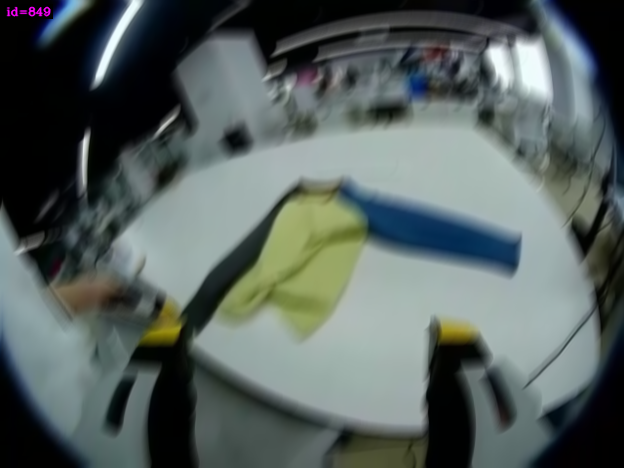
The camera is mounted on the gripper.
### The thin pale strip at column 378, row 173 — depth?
Roughly 56.0 centimeters.

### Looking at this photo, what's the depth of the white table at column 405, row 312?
Roughly 24.8 centimeters.

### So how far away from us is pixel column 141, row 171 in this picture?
Roughly 425.4 centimeters.

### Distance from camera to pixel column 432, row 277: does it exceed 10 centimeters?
Yes.

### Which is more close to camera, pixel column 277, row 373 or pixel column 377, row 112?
Pixel column 277, row 373.

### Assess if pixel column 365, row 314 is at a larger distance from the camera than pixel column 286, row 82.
No.

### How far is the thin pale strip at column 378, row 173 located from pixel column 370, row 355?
Roughly 49.2 centimeters.

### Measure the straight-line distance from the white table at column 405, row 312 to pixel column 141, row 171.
Roughly 661.3 centimeters.

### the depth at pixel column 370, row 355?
Roughly 22.0 centimeters.

